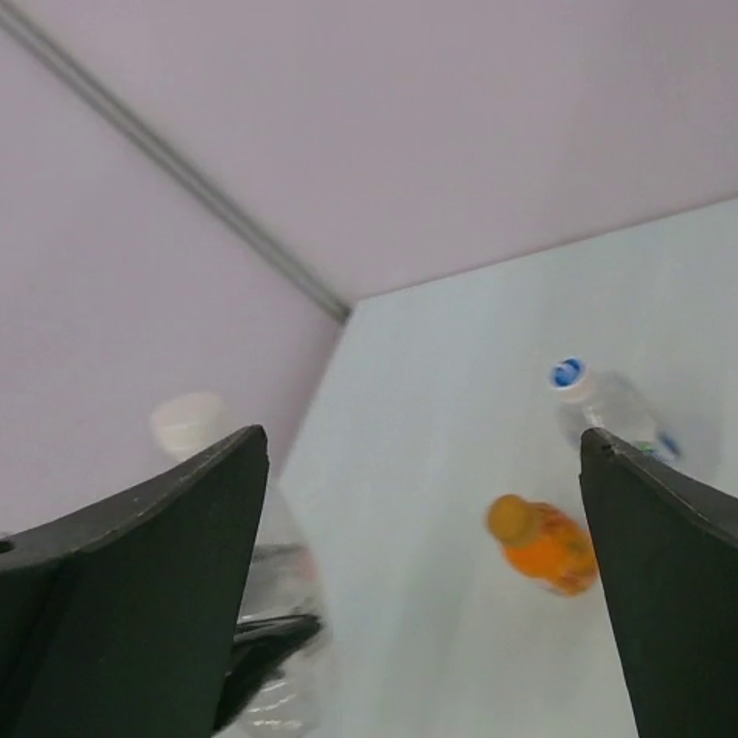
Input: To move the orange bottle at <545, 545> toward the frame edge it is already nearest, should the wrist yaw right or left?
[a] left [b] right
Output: a
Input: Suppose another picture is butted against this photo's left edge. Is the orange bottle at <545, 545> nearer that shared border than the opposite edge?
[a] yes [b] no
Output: b
